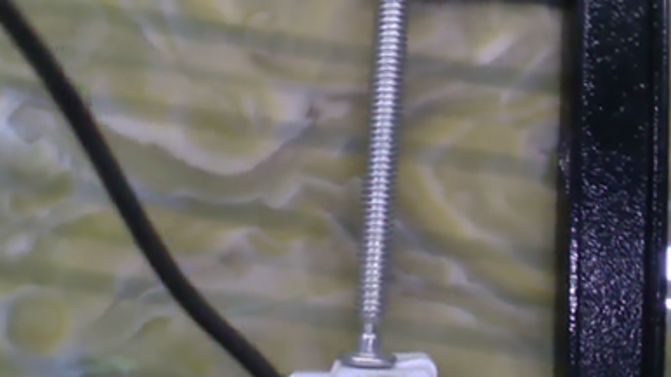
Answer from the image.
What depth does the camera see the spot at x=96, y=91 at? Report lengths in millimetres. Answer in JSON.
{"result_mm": 358}
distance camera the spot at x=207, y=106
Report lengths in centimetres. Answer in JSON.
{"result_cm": 35.4}
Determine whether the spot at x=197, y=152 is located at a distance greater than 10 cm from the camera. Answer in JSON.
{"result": true}
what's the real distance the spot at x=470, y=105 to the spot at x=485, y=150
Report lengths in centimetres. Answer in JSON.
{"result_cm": 2.1}
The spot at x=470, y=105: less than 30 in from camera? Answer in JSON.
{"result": true}
